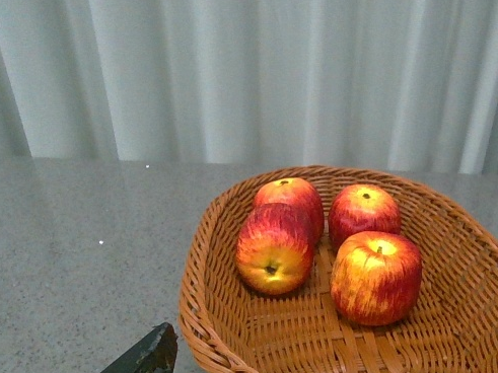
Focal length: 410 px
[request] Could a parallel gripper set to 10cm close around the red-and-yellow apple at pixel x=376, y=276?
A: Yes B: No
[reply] A: Yes
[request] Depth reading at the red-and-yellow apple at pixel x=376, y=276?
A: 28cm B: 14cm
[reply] A: 28cm
